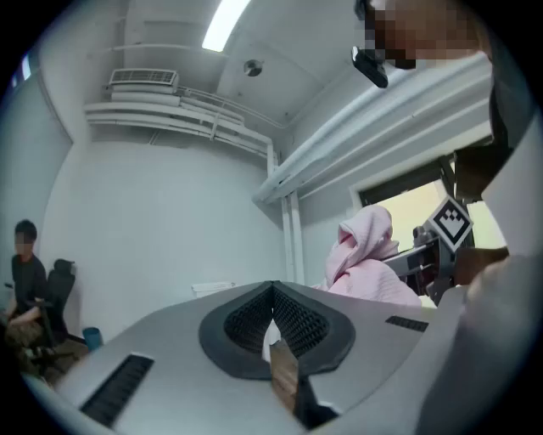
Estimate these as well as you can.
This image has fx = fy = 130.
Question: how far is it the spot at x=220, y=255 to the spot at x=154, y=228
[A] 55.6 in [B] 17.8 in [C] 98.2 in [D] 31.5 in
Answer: D

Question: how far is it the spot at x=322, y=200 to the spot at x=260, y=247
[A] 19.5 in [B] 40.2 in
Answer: B

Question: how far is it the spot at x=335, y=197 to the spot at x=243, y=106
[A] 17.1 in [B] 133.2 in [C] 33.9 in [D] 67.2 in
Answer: D

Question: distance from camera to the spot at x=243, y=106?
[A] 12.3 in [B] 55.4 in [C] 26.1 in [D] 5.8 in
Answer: B

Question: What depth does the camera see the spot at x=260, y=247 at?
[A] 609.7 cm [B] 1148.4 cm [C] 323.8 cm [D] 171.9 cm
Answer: D

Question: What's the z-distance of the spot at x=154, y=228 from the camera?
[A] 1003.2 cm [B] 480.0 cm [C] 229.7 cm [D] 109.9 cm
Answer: D

